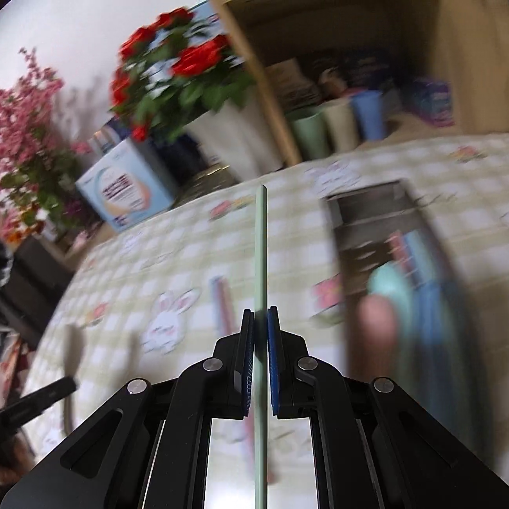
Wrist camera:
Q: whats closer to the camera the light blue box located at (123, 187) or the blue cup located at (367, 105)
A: the blue cup
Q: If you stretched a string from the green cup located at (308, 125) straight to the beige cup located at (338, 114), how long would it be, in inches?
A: 2.8 in
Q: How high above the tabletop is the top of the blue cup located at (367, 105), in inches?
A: 3.2 in
